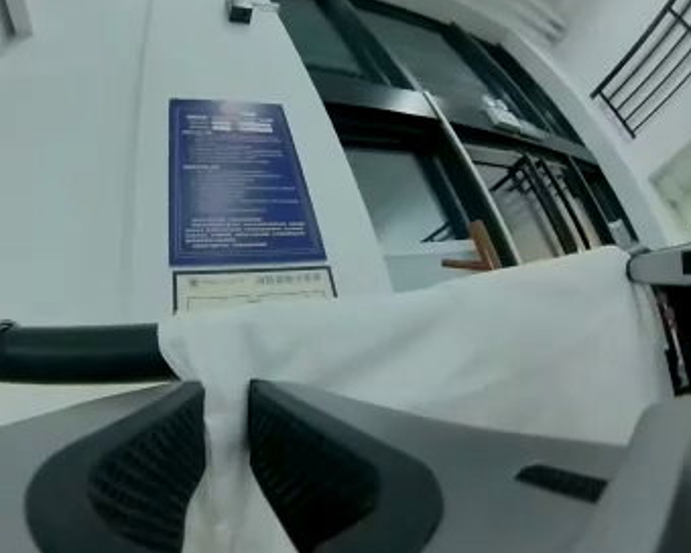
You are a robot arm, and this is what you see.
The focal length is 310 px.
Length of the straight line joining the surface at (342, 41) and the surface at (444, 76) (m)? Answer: 1.031 meters.
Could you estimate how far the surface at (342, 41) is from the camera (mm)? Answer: 2107 millimeters.
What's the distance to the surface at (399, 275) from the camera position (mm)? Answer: 1192 millimeters.
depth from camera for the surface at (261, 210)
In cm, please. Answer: 58.1 centimeters.
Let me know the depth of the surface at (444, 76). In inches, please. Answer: 102.1 inches.
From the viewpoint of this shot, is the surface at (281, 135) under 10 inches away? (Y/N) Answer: N.
